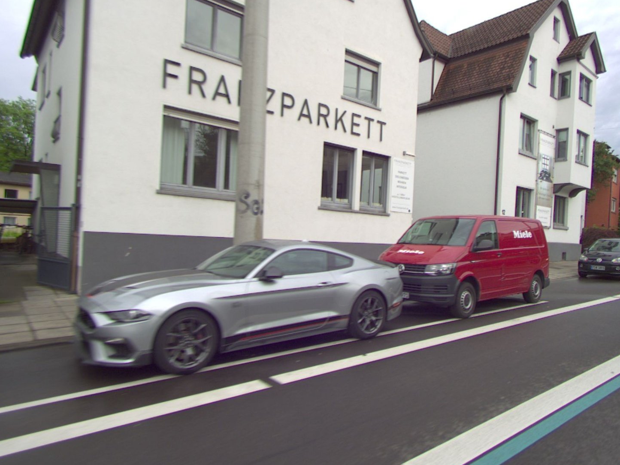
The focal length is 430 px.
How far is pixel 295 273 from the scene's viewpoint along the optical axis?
215 inches

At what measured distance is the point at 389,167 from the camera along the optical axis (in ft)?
45.6

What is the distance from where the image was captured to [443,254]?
7.71 meters

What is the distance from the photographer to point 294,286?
5360 millimetres

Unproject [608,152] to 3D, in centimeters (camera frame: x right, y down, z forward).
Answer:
(2709, -702, 3860)

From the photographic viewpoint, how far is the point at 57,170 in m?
11.0

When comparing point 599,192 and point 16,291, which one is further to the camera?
point 599,192

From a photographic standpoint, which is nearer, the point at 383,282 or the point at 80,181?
the point at 383,282

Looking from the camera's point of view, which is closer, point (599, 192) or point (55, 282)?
point (55, 282)

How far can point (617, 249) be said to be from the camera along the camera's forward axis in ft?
51.0

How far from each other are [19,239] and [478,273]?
16.2 metres

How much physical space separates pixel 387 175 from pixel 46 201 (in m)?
9.80

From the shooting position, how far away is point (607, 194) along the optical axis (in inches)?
1572

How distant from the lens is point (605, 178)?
38.2 meters

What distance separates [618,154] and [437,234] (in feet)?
128

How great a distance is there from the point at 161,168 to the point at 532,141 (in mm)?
17966

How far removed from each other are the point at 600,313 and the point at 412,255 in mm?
3938

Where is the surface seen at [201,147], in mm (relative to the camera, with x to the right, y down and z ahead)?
(-3550, -2678, 13948)

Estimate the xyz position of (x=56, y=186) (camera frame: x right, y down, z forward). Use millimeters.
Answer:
(-6538, -1138, 11016)

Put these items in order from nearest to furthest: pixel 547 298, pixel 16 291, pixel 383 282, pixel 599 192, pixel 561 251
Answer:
pixel 383 282
pixel 16 291
pixel 547 298
pixel 561 251
pixel 599 192

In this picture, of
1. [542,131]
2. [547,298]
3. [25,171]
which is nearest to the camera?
[547,298]

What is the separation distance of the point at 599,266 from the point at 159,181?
1537cm

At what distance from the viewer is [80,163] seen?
8.62 meters
